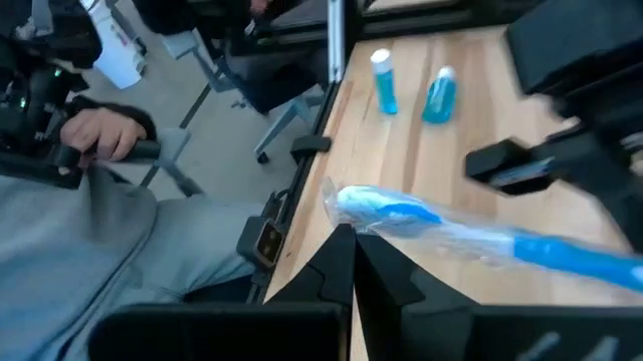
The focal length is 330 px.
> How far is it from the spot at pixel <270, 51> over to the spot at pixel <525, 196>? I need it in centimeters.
55.0 centimeters
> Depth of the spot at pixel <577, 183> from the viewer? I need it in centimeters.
17.0 centimeters
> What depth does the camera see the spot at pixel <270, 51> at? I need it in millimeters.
685 millimeters
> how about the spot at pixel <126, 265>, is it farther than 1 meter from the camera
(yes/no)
No
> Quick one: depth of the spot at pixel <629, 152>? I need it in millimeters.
163 millimeters
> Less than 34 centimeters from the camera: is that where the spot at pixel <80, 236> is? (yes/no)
No
